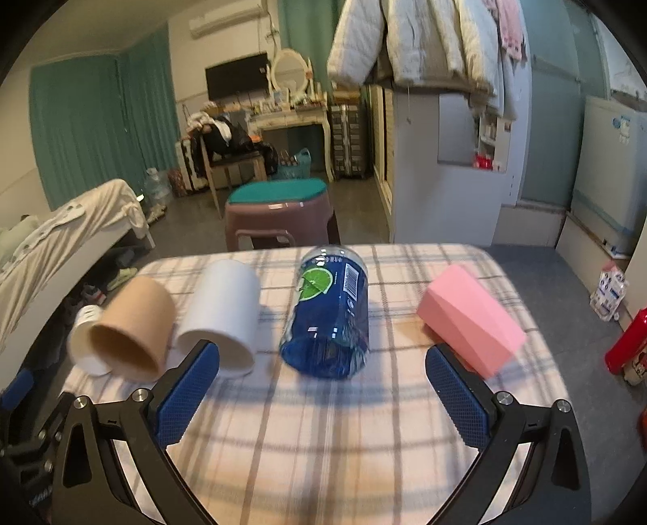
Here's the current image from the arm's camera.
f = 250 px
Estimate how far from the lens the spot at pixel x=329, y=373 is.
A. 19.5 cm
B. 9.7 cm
A. 19.5 cm
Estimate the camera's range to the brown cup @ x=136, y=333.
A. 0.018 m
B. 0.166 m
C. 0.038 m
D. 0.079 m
B. 0.166 m
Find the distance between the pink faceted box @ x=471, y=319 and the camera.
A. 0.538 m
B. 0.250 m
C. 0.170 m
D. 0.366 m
C. 0.170 m
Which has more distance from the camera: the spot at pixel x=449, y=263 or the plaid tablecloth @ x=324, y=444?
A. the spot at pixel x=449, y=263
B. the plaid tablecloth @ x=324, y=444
A. the spot at pixel x=449, y=263
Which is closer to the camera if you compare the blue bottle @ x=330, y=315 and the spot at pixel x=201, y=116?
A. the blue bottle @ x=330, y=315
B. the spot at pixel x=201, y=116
A. the blue bottle @ x=330, y=315
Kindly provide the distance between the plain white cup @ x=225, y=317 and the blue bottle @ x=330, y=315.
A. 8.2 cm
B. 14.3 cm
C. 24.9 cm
A. 8.2 cm
